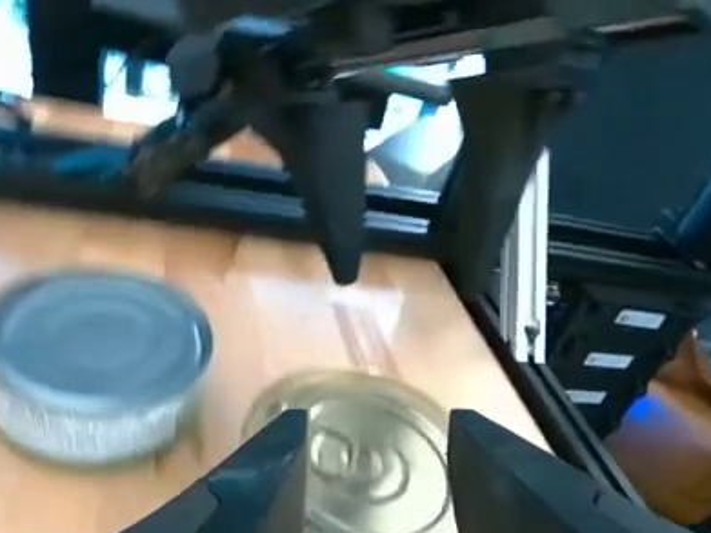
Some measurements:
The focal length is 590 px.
Query: As the camera sees it, are both 'the gripper isn't right of the silver can at pixel 93,355' and 'the silver can at pixel 93,355 isn't left of the gripper' true?
(A) yes (B) no
Result: (B)
Query: Annotating this image, I draw a line starting at the silver can at pixel 93,355 and ending at the gripper. Does it head right or left?
(A) right (B) left
Result: (A)
